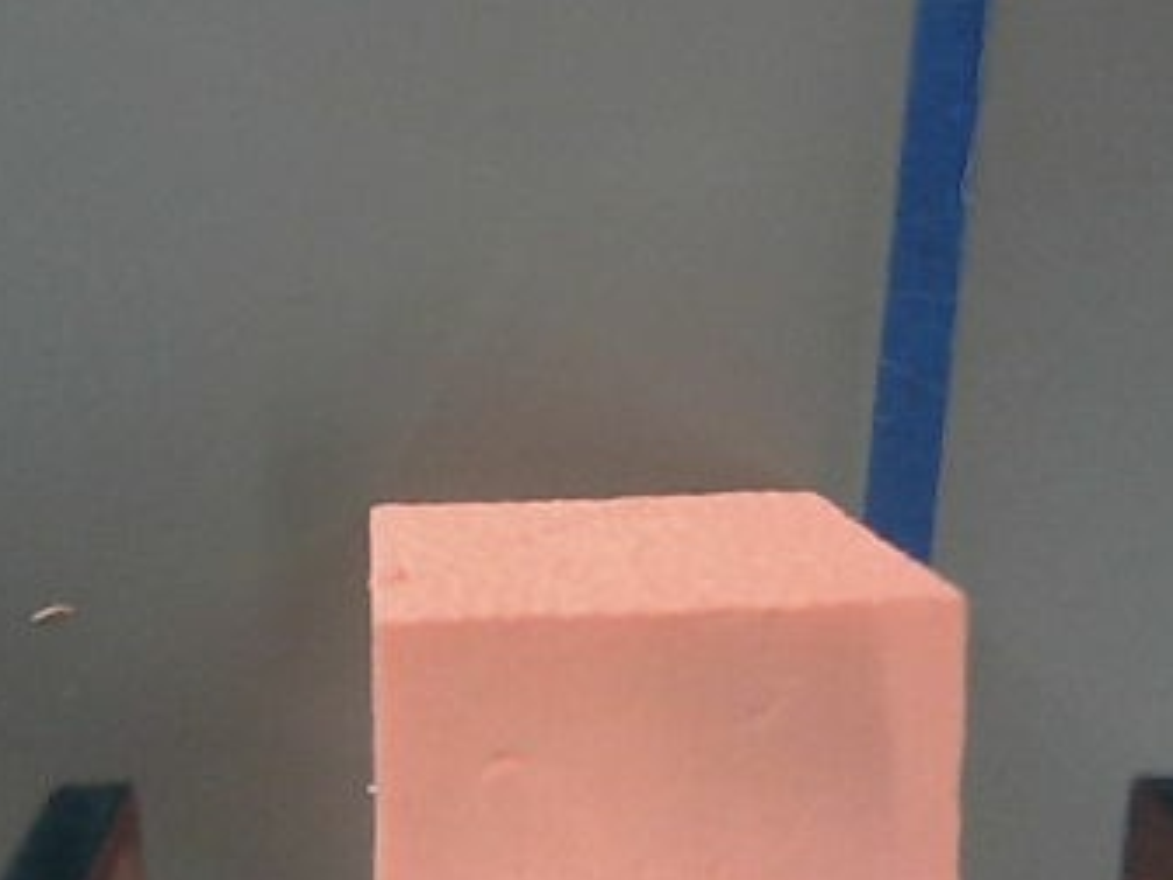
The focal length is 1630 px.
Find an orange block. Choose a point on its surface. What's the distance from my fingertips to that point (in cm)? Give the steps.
Where the fingertips would meet: pixel (627, 830), depth ≈ 15.9 cm
Orange block: pixel (665, 864), depth ≈ 15.9 cm
Forward = object depth - fingertip depth = 15.9 - 15.9 = 0.0 cm
Right of the fingertips ≈ 0.4 cm
Down from the fingertips ≈ 0.3 cm
Straight-line distance = sqrt(forward^2 + right^2 + down^2) = sqrt(0.0^2 + 0.4^2 + 0.3^2) = 0.5 cm
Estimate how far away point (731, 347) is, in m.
0.212
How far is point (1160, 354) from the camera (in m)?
0.218
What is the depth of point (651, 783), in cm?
15.8
